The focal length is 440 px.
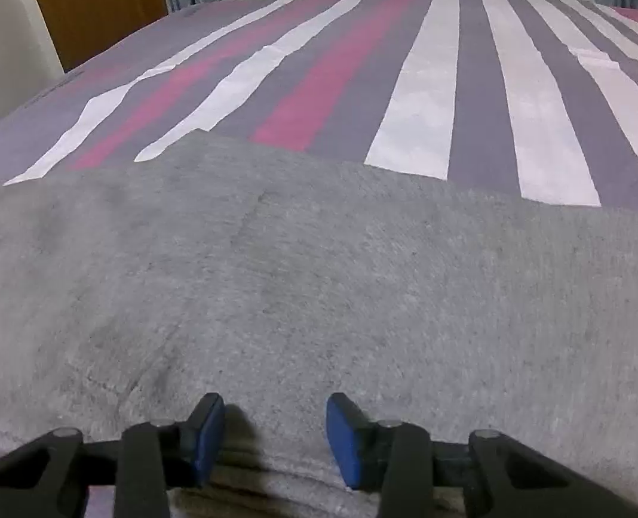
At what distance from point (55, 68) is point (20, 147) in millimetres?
2323

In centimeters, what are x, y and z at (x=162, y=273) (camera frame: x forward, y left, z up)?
(19.8, 7.3, -0.6)

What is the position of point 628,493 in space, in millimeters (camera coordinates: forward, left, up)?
(104, -105, -73)

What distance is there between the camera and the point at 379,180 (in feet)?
0.824

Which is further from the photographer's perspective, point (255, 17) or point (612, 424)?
point (255, 17)

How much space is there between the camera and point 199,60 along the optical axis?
591 millimetres

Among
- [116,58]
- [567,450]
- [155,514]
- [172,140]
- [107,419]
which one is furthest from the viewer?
[116,58]

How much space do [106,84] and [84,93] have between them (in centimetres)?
3.9

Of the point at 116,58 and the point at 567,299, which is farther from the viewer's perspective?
the point at 116,58

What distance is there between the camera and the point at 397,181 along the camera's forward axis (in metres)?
0.249

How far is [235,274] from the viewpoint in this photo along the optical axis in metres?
0.191

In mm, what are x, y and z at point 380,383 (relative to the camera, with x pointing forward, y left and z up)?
(147, -22, -42)

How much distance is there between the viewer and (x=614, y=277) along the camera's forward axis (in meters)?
0.178

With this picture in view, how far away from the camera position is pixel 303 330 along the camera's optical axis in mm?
166

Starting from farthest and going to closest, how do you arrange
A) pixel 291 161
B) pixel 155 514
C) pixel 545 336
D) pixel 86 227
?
pixel 291 161 > pixel 86 227 > pixel 545 336 > pixel 155 514

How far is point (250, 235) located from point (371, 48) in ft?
1.317

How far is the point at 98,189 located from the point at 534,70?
1.450 ft

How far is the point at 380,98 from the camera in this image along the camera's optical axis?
0.375 metres

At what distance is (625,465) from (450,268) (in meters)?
0.113

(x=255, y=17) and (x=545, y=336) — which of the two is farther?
(x=255, y=17)

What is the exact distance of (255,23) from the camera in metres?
0.763

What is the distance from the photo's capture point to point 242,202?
23.8 cm

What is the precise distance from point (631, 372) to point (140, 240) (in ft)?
0.791
